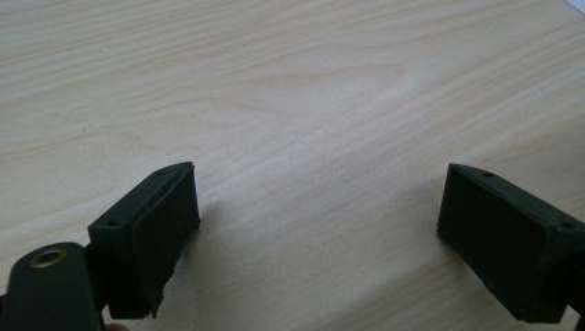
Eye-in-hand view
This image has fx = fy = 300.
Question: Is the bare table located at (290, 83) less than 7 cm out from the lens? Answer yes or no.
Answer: No.

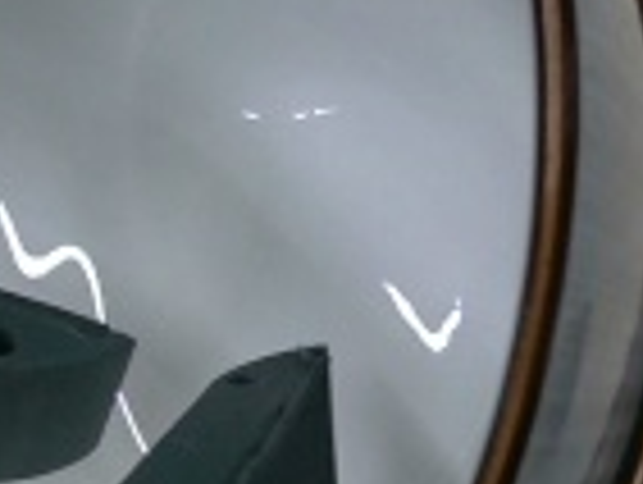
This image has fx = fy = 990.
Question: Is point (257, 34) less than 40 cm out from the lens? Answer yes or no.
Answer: Yes.

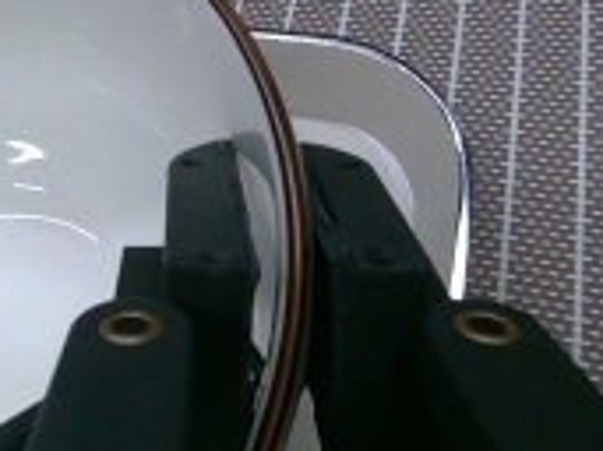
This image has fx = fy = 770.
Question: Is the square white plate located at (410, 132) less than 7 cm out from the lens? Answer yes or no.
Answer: No.

